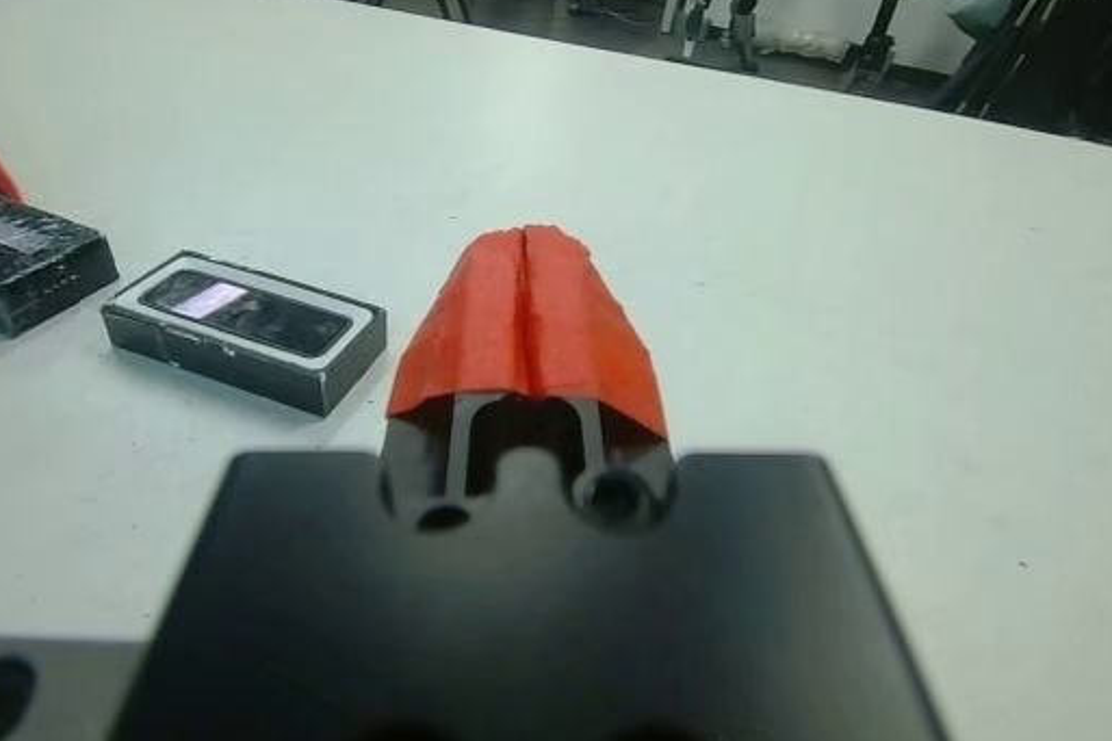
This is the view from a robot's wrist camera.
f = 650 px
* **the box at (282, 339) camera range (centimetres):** 25.3
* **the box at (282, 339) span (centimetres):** 10.5
